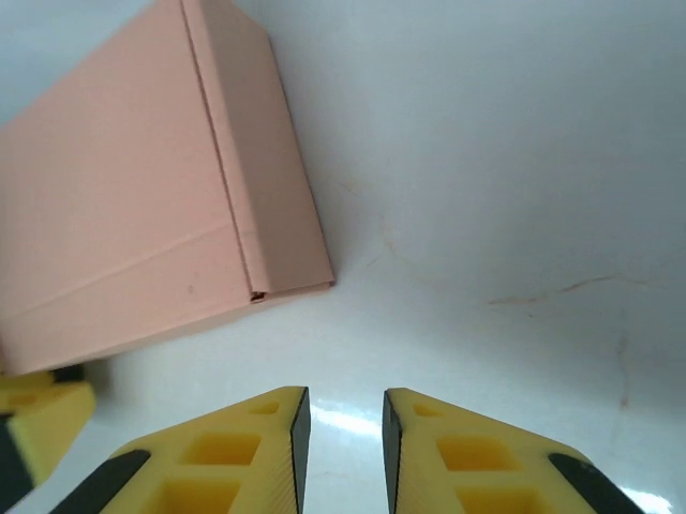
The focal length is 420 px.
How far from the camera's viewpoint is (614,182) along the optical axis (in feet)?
0.375

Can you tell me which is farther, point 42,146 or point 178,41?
point 42,146

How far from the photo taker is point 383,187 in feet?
0.473

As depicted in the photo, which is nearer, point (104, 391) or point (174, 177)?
point (174, 177)

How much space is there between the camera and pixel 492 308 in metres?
0.130

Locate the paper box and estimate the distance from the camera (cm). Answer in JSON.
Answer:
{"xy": [140, 205], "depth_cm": 13.3}

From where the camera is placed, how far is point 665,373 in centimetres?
11.1

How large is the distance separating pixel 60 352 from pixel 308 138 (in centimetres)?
12.4

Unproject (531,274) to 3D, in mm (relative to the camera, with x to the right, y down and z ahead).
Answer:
(56, 5, 125)

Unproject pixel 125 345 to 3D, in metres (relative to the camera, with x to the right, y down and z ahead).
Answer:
(-0.077, 0.032, 0.150)

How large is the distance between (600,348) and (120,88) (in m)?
0.167

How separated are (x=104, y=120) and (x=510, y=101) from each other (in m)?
0.131

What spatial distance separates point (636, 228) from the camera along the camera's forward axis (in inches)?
4.44

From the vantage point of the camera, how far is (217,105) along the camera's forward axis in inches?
4.71

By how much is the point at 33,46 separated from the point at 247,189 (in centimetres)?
20.6

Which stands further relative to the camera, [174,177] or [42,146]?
[42,146]

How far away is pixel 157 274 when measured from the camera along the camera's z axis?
0.429ft

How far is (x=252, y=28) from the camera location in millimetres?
149
